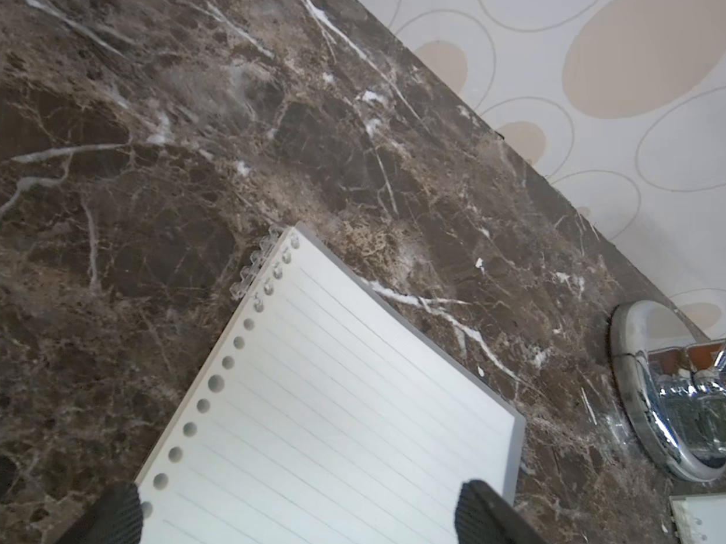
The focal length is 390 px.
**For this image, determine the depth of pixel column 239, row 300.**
~17.9 cm

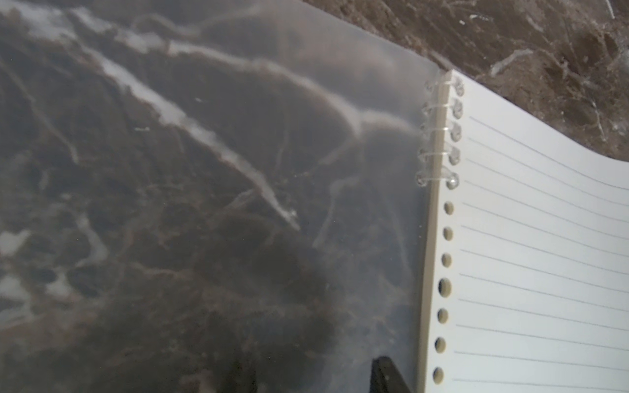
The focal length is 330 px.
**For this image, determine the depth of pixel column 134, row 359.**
~8.9 cm

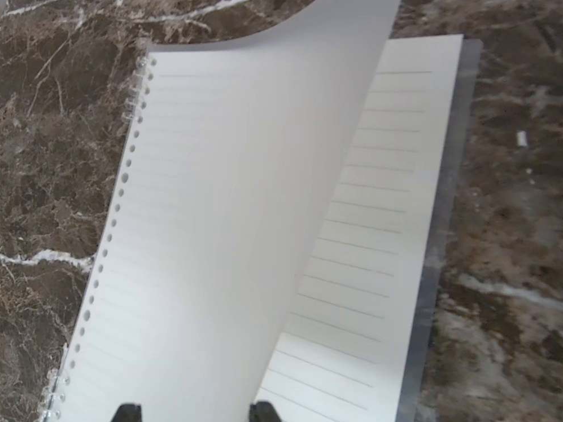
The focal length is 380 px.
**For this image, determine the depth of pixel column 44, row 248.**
~24.7 cm

